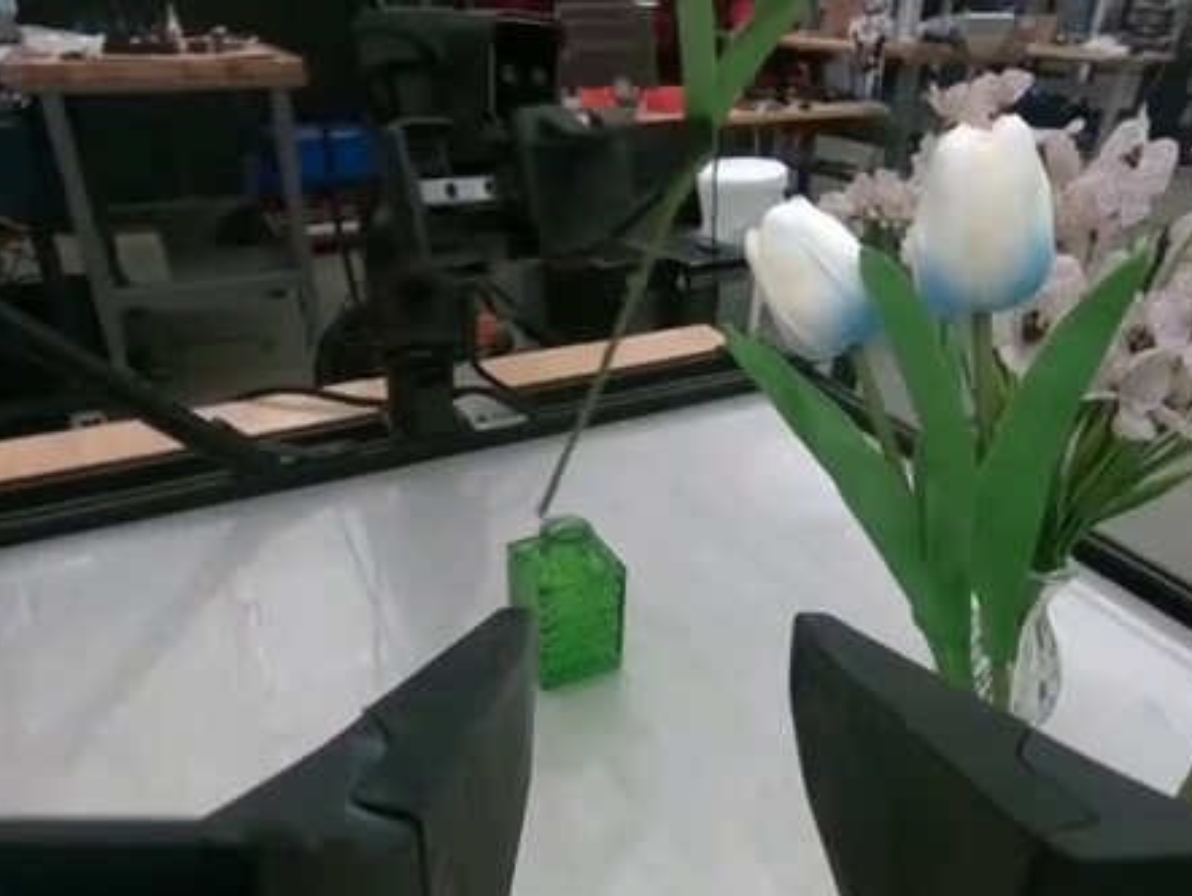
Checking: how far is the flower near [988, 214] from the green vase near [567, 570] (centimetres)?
about 30.8 centimetres

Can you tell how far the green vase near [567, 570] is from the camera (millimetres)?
about 472 millimetres

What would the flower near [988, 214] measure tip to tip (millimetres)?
about 45 millimetres

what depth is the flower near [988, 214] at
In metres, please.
about 0.204 metres

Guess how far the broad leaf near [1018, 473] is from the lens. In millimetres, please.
about 217 millimetres

